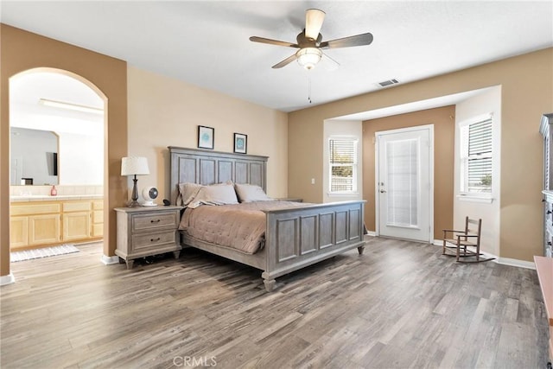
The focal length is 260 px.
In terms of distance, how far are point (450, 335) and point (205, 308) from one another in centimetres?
195

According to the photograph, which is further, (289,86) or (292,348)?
(289,86)

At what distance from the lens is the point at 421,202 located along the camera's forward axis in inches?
191

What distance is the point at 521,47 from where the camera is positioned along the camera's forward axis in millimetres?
3189

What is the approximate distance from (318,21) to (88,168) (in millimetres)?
5439

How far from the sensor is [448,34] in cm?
288

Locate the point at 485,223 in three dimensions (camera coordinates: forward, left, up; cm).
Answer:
(389, -312, -58)

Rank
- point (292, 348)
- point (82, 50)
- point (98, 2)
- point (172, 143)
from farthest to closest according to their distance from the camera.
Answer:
point (172, 143), point (82, 50), point (98, 2), point (292, 348)

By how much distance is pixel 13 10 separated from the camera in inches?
101

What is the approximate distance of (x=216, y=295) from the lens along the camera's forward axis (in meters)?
2.56

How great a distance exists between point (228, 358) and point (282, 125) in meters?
5.21

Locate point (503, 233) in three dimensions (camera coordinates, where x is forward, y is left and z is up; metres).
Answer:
(3.56, -3.11, -0.67)

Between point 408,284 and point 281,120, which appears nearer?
point 408,284

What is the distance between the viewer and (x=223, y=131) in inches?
195

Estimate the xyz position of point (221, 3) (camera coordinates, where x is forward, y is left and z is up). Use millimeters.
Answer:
(2445, 516, 1697)

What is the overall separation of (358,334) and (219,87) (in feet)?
13.9

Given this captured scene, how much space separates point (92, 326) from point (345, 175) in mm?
4905

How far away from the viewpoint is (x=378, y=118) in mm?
5422

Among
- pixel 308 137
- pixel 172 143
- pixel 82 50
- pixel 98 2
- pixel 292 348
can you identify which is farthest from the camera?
pixel 308 137

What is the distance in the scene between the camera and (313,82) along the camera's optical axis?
4375 mm

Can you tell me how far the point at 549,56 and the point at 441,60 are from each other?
1182 mm

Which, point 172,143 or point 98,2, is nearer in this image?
point 98,2

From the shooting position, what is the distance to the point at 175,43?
3.16 meters
